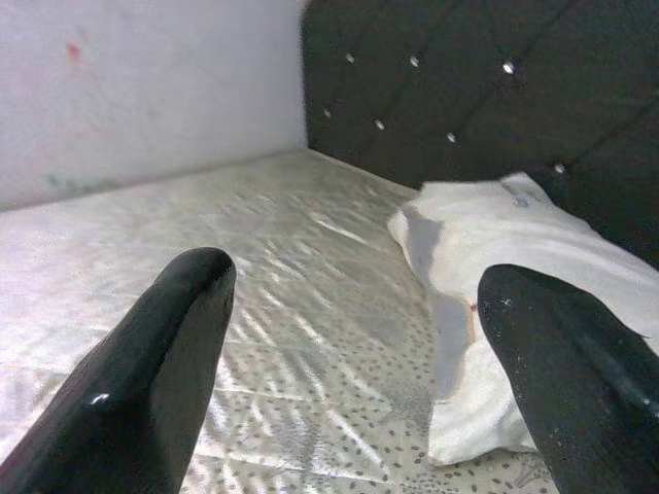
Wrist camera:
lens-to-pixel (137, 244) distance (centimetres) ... 92
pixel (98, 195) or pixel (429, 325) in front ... pixel (429, 325)
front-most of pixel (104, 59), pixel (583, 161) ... pixel (583, 161)
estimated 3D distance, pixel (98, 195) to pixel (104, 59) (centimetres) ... 36
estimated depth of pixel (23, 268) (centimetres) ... 84
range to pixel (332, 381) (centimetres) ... 57
